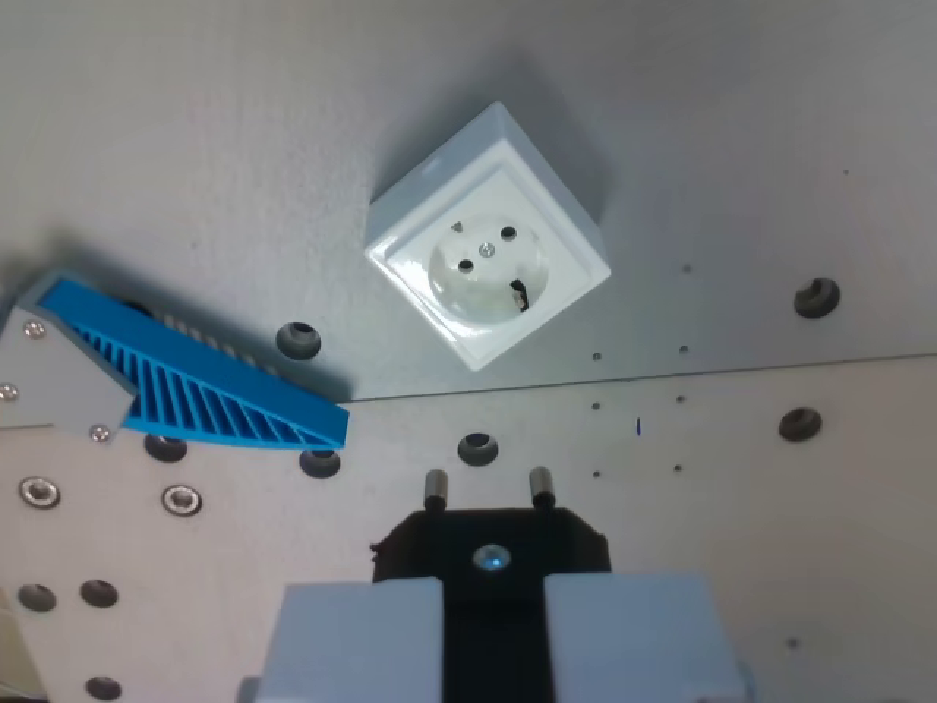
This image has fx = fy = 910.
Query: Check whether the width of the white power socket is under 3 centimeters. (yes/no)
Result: no
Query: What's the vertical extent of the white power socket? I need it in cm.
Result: 4.9
